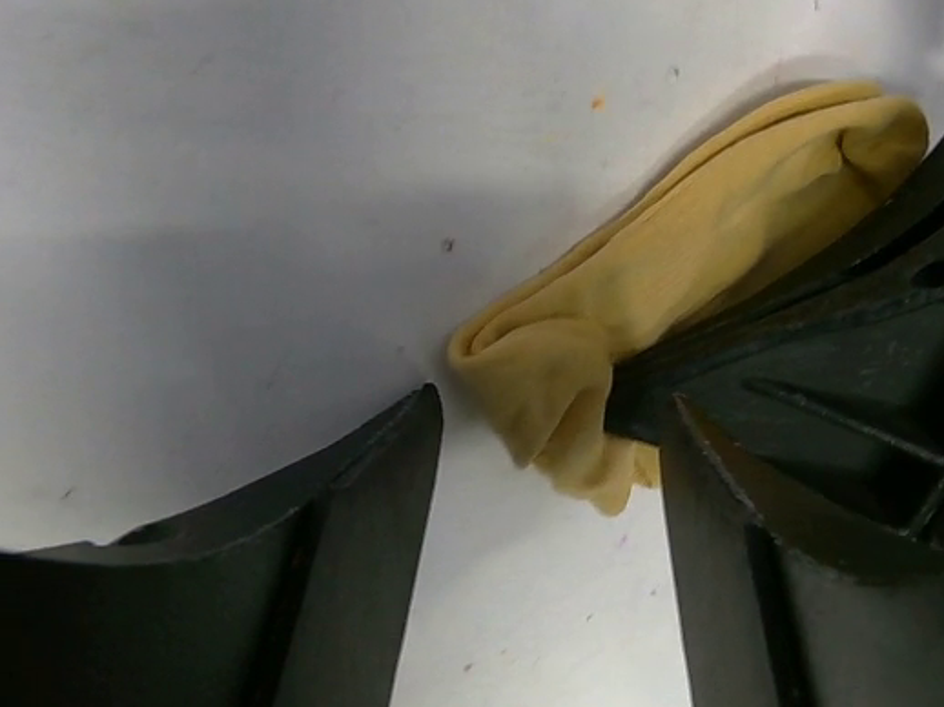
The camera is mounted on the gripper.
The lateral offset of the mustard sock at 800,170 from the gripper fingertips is 0.063m to the right.
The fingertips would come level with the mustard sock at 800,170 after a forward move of 0.064m.
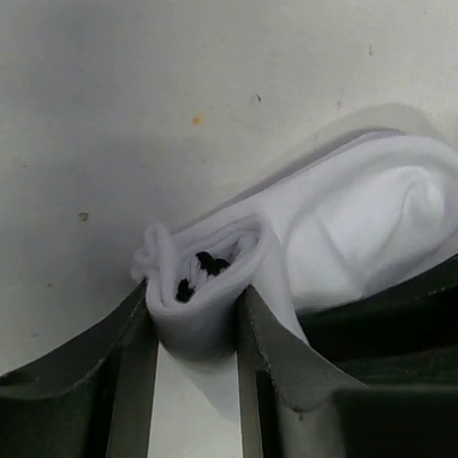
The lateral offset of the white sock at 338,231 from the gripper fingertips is 0.054m to the right.
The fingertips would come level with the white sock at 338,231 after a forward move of 0.043m.
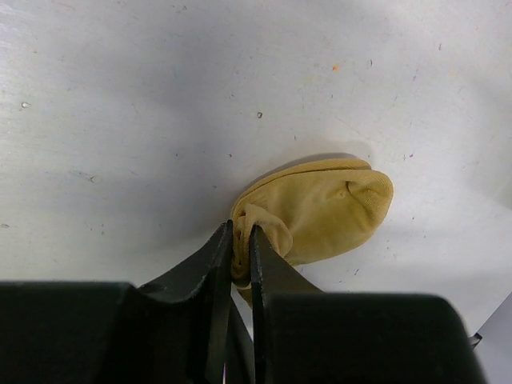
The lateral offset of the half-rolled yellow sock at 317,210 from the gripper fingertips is 0.040m to the right.
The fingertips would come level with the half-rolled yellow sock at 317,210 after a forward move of 0.022m.
